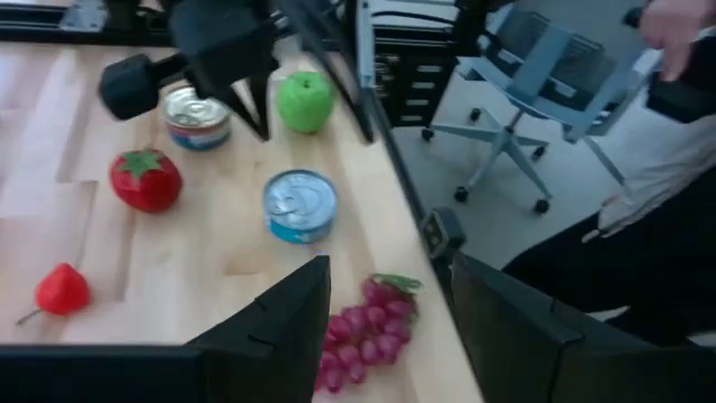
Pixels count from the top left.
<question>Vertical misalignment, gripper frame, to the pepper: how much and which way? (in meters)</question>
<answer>Down 0.118 m</answer>
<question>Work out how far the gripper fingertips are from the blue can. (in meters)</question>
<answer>0.307 m</answer>
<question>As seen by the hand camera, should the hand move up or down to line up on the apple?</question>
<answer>Up</answer>
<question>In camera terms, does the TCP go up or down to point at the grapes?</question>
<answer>Down</answer>
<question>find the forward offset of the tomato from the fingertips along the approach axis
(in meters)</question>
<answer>0.249 m</answer>
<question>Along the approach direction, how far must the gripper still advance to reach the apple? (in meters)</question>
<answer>0.392 m</answer>
